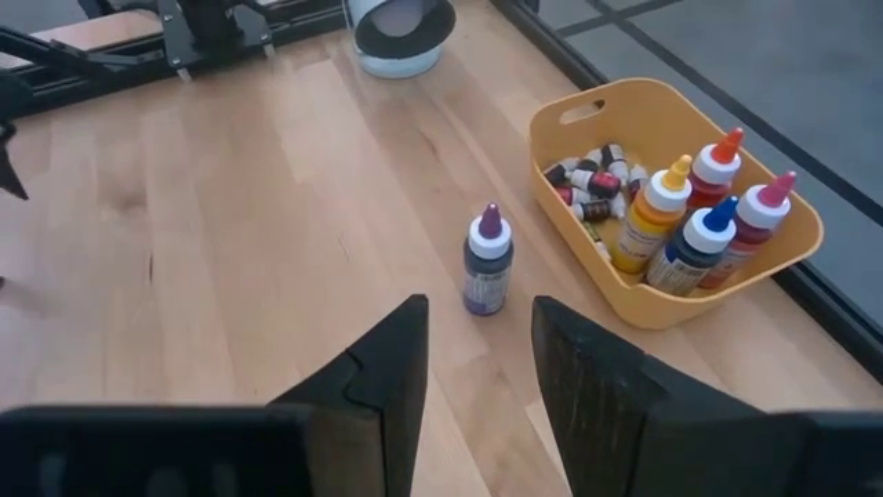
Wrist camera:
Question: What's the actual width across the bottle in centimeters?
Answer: approximately 3.3 cm

